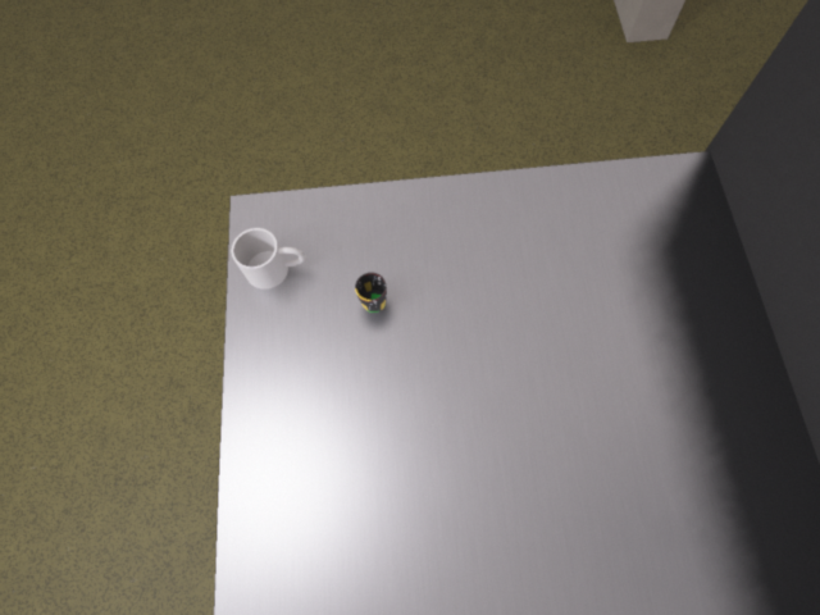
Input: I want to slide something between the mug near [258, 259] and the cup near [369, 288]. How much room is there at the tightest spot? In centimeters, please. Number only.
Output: 10.2
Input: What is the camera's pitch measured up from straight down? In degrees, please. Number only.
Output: 23
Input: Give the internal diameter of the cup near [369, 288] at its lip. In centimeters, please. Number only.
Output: 4.4
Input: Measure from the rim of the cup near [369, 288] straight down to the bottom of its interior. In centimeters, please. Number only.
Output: 5.3
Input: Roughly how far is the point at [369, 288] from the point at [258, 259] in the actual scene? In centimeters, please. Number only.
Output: 20.0
